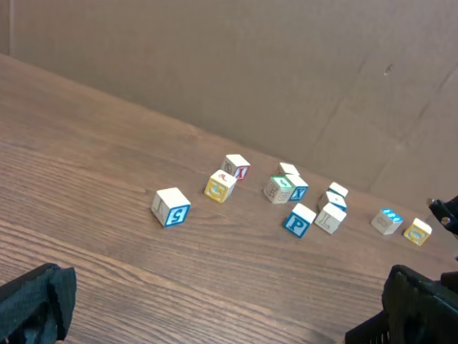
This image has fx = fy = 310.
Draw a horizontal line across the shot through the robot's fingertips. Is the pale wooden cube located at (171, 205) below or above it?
In the shot, the pale wooden cube located at (171, 205) is above the robot's fingertips.
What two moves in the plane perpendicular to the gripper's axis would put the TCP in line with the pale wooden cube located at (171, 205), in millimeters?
Move the gripper 51 mm left and 111 mm down.
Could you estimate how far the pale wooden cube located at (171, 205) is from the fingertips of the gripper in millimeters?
Estimated at 252 mm.
